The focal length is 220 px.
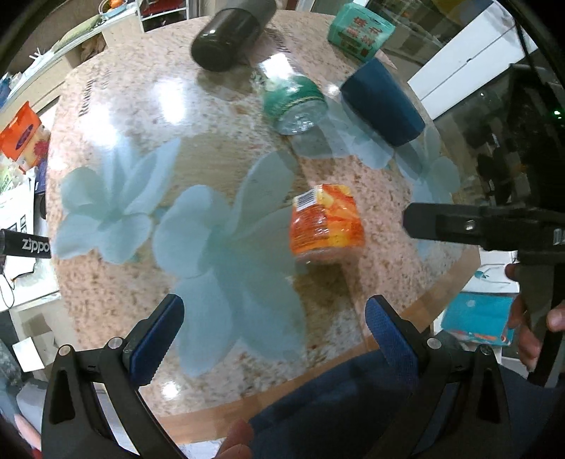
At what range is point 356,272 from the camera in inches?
9.00

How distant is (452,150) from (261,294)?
1.879 metres

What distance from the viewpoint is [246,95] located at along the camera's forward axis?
0.746 ft

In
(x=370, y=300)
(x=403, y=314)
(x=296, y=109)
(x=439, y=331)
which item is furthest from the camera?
(x=439, y=331)

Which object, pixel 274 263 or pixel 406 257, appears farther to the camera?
pixel 406 257

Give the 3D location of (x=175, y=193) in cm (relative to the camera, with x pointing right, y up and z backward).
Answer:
(-10.3, 4.2, -19.8)

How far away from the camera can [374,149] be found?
10.09 inches

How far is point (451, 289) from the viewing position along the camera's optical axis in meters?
0.263

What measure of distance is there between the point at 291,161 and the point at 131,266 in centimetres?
20.3

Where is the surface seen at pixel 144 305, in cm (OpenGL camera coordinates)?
(-13.3, -7.1, -17.9)

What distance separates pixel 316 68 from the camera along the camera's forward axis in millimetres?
258

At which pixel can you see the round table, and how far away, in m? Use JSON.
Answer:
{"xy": [117, 105], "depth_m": 0.190}

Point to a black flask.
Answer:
[231, 34]

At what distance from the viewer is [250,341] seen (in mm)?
197

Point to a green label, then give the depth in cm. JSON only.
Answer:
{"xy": [295, 102], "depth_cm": 17.2}

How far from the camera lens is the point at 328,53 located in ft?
0.888

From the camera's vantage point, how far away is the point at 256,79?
19.2 cm

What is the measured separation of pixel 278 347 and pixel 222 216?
0.475 ft

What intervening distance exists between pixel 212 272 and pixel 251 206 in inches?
2.98

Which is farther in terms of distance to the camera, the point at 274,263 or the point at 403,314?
the point at 403,314
